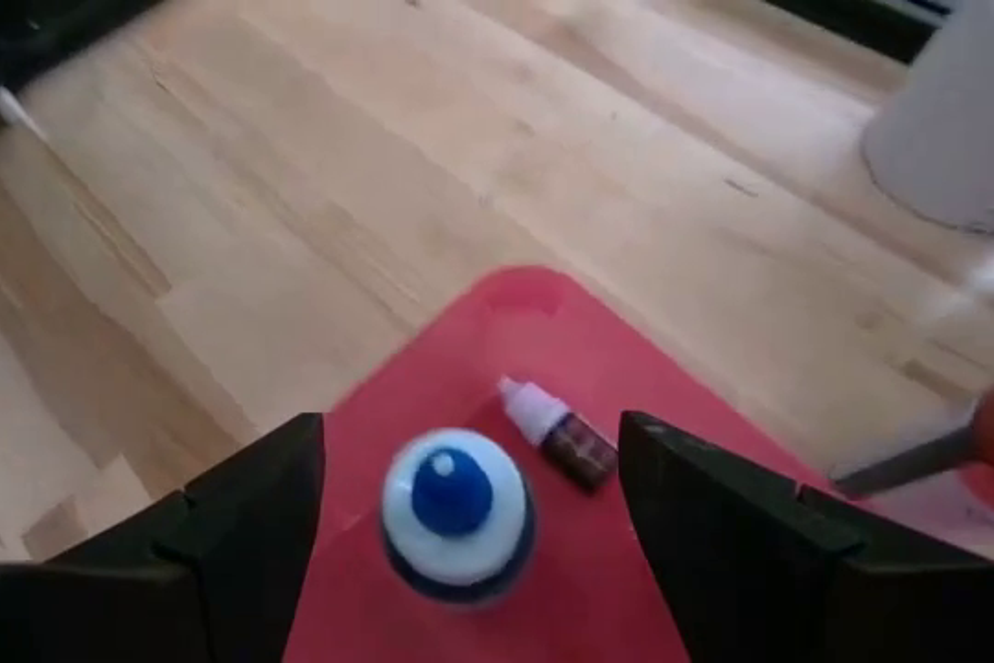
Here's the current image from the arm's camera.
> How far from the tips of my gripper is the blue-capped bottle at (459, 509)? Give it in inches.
0.5 inches.
